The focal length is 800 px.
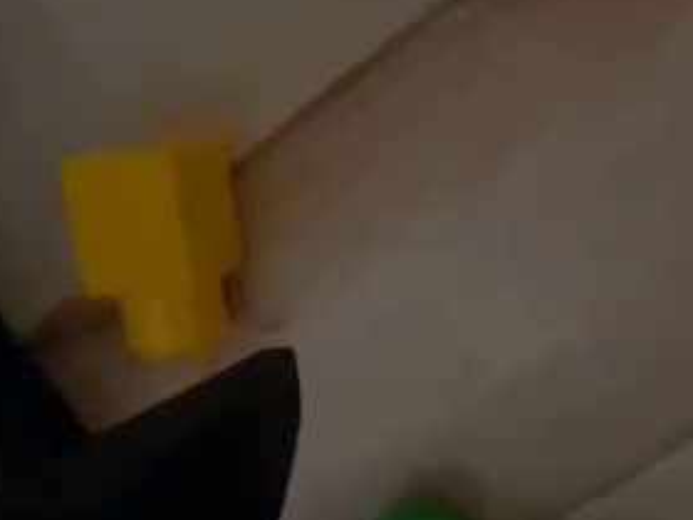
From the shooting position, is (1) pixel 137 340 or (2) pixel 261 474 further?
(1) pixel 137 340

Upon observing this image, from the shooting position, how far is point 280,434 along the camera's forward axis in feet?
0.330

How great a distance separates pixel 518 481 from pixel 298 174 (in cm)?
11.0

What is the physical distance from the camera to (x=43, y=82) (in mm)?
255

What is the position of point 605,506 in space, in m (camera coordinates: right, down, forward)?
(0.075, 0.072, 0.224)

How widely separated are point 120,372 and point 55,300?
30mm

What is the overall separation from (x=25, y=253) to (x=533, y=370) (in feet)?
0.525

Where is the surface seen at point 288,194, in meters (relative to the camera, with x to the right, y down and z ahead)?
(-0.016, -0.019, 0.237)

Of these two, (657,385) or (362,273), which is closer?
(657,385)

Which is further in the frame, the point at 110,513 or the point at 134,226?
the point at 134,226

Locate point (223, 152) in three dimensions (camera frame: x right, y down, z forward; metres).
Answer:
(-0.033, -0.030, 0.235)

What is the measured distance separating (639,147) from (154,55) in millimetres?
140

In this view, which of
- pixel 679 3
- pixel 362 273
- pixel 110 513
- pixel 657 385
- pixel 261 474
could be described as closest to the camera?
pixel 110 513

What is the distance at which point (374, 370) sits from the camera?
23.9 cm

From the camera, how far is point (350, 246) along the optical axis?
0.234 m

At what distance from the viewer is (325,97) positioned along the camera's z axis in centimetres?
22.7

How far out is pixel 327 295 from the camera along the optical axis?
0.239m

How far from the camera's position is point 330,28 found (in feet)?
0.731

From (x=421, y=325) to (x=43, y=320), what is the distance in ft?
0.399

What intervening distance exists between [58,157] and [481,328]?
0.137 meters

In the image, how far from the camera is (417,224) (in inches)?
8.90

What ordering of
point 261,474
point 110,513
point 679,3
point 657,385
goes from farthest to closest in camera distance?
point 657,385 → point 679,3 → point 261,474 → point 110,513

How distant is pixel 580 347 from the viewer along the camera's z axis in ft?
0.714
